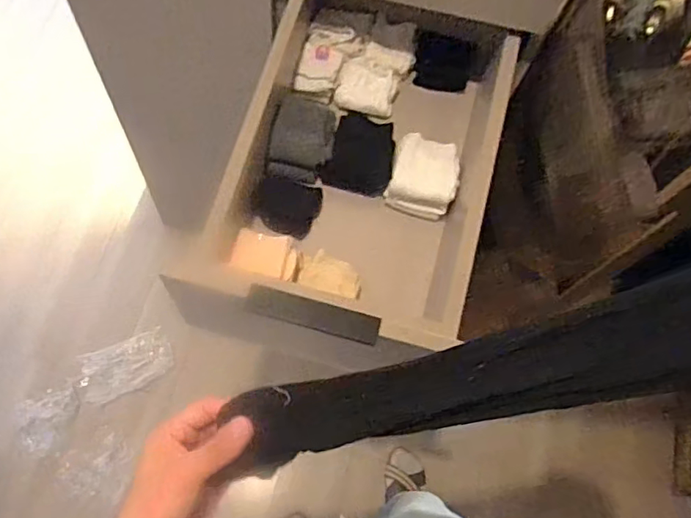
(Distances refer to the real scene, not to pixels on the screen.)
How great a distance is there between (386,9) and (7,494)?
4.761 ft

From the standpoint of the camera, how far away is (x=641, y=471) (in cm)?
130.1

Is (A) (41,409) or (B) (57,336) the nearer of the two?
(A) (41,409)

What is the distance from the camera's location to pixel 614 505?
1.32 meters

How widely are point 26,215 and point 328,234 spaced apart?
3.918 ft

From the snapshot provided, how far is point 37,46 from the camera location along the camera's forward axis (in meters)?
1.74

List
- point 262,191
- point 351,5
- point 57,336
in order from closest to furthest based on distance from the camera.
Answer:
point 262,191
point 351,5
point 57,336

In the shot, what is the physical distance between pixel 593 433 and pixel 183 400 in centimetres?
101.6

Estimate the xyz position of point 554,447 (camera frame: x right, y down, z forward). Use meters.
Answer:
(0.496, 0.458, 1.361)

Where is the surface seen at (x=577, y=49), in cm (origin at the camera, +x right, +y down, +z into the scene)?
(28.9, -26.1, 79.8)

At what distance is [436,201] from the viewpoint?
0.80 metres

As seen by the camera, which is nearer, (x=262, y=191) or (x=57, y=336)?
(x=262, y=191)

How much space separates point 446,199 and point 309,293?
0.899 ft

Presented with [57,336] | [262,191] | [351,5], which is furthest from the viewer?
[57,336]

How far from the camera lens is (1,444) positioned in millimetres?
1309

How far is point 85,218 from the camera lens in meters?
1.58

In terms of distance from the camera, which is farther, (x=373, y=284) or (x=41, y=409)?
(x=41, y=409)

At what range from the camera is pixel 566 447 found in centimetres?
135.3

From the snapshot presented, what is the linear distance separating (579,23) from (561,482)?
1.03 metres

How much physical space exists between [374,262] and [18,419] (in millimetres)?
1097

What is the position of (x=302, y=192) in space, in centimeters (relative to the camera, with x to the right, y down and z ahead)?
(-6.7, -9.3, 82.5)

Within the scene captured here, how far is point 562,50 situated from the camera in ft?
2.67

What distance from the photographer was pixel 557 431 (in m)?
1.36
